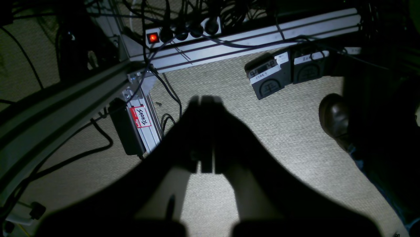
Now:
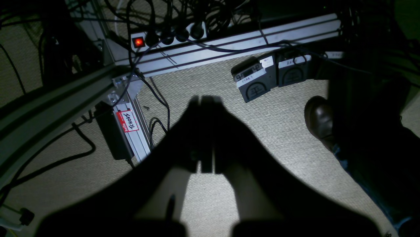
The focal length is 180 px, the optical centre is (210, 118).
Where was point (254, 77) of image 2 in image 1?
[268, 74]
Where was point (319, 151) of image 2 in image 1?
[333, 150]
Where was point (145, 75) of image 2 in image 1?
[158, 71]
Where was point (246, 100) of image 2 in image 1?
[259, 97]
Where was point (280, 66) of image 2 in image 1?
[295, 62]
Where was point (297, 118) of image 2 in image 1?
[311, 116]
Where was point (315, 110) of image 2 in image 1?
[330, 108]
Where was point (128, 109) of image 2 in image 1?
[141, 105]
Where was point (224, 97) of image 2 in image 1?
[236, 94]
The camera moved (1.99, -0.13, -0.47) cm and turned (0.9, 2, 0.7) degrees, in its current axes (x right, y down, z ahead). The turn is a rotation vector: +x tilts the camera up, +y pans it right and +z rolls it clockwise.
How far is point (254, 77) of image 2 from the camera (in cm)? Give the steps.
In image 1: (268, 74)
Lens distortion: small
Corrected for the turn = (268, 74) rotated by (-0.9, -2, -0.7) degrees = (260, 77)
Parallax in x = 260 - 254 = 6 px, too small to triangulate
Depth by eye ≈ 57.3 cm
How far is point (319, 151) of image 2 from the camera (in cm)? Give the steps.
In image 1: (333, 150)
Lens distortion: small
Corrected for the turn = (333, 150) rotated by (-0.9, -2, -0.7) degrees = (325, 151)
Parallax in x = 325 - 319 = 6 px, too small to triangulate
Depth by eye ≈ 79.8 cm
